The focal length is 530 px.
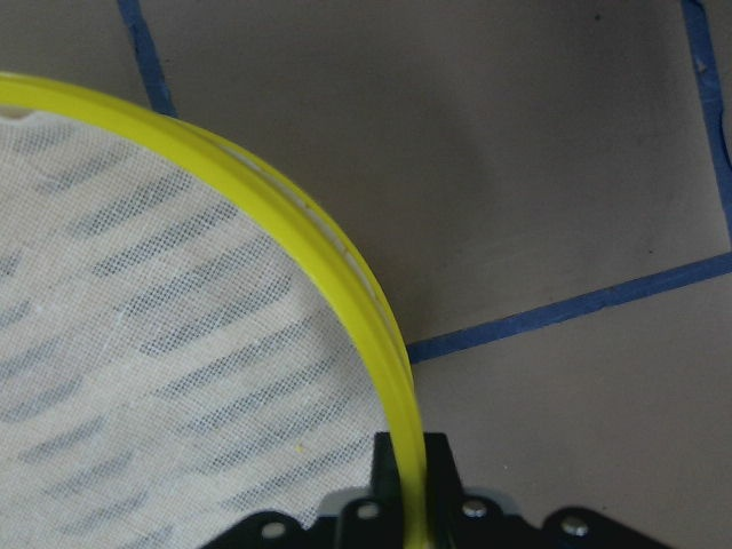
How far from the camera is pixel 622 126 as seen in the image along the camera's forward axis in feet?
0.798

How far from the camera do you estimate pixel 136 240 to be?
17.5 centimetres

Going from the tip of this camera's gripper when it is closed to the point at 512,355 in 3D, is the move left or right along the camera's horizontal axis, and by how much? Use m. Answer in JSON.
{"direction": "right", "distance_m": 0.059}

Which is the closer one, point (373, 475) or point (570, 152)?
point (373, 475)

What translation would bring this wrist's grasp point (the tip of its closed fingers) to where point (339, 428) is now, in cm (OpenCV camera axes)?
(-2.2, -0.5, 2.2)

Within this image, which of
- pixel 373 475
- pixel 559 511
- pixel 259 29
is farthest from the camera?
pixel 259 29

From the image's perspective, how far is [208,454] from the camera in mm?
193

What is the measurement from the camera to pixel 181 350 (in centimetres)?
18.7

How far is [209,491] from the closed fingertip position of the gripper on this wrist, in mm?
81

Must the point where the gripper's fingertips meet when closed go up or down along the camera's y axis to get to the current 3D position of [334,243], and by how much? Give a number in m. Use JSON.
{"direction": "up", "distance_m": 0.066}

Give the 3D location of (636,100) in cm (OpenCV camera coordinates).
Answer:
(12.2, -7.9, 24.1)

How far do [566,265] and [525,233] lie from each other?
0.025 metres

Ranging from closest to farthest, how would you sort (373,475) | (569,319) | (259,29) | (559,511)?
(559,511) → (373,475) → (259,29) → (569,319)

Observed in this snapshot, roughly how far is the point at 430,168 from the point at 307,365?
11.3 cm

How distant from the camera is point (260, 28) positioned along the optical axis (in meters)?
0.235

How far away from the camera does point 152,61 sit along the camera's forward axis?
0.778 feet

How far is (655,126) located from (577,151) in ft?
0.124

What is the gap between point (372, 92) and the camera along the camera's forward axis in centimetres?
24.0

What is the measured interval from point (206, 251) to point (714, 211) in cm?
23.0

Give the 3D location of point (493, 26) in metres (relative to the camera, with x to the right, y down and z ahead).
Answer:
(0.056, -0.110, 0.236)

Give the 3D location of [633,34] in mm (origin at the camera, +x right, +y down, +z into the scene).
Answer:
(118, -107, 237)

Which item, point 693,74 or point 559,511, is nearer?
point 559,511

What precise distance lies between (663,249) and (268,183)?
206 mm

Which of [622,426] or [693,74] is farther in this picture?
[622,426]

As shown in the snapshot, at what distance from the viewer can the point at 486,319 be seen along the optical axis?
10.11 inches

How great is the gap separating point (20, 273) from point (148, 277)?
43 millimetres

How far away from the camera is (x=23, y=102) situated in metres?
0.124
